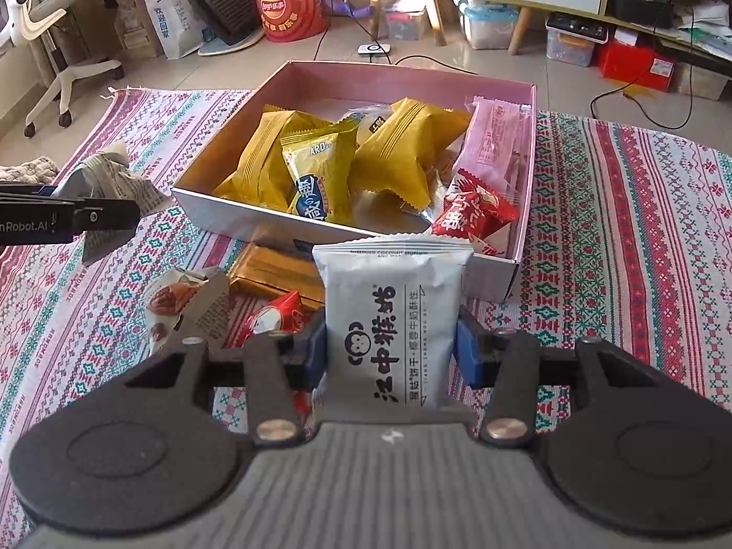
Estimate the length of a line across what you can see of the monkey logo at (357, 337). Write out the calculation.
Actual span ≈ 1.4 cm
Opposite edges: (357, 322), (357, 365)
Span in pixels = 365 - 322 = 43 px
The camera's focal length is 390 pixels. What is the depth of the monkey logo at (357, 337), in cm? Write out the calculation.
Depth = focal length * actual span / span in pixels = 390 * 1.4 / 43 = 12.7 cm
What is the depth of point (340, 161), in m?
0.251
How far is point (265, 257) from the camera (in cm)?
25.9
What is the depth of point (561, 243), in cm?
26.2
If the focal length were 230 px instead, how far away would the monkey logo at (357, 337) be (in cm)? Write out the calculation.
Depth = focal length * actual span / span in pixels = 230 * 1.4 / 43 = 7.5 cm
